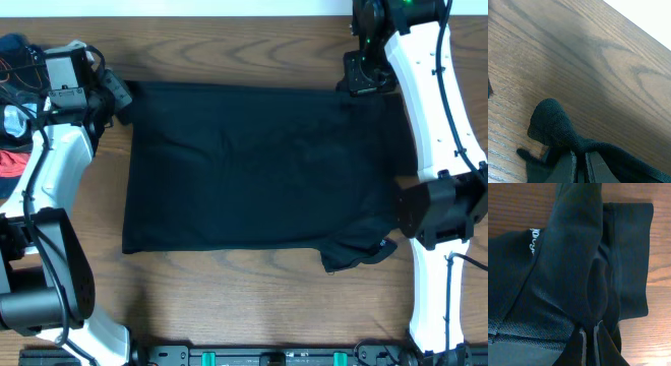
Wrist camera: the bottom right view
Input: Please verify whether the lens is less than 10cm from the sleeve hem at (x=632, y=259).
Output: Nope.
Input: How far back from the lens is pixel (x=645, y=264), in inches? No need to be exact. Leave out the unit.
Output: 11
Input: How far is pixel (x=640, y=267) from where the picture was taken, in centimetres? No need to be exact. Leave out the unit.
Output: 27
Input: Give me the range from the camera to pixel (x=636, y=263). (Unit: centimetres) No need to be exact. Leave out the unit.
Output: 27
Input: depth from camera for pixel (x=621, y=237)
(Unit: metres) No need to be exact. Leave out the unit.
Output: 0.25
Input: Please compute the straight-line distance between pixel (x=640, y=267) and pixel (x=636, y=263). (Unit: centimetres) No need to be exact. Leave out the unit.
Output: 1
